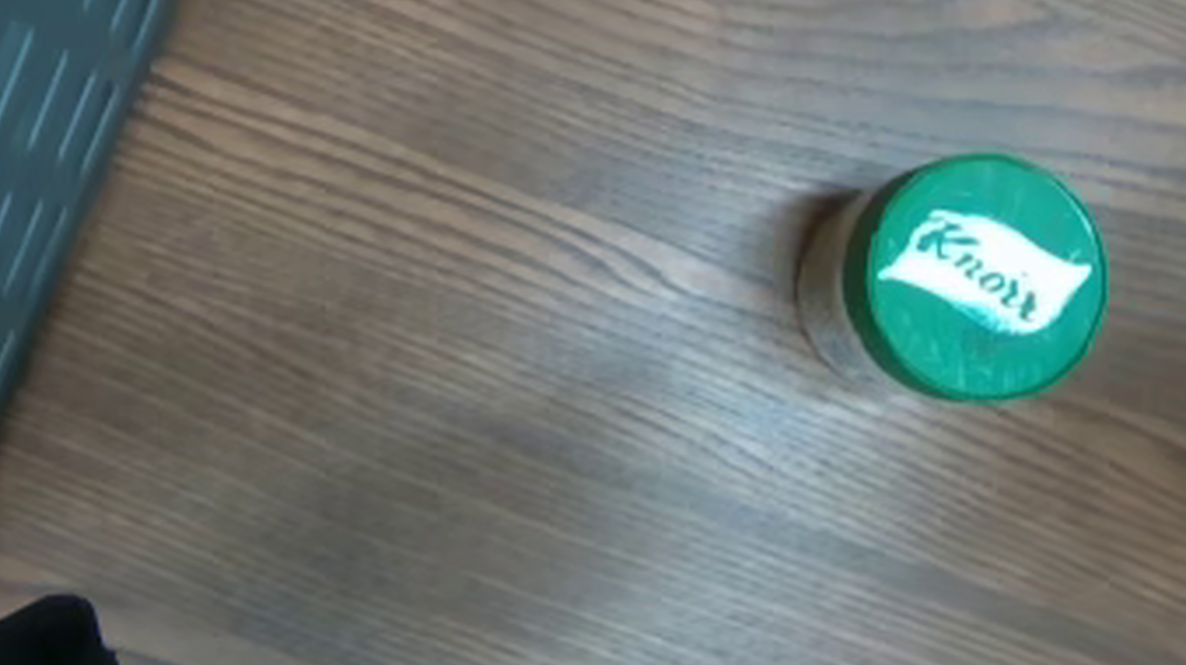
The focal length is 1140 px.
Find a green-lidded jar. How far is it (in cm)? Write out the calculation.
Pixel: (953, 264)
Edges: (953, 159), (953, 400)
Apparent span = 400 - 159 = 241 px
Physical span ≈ 6.3 cm
Depth = focal length * physical span / apparent span = 1140 * 6.3 / 241 = 29.8 cm
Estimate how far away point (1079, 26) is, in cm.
39.3
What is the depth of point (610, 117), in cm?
37.5
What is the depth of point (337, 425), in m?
0.360
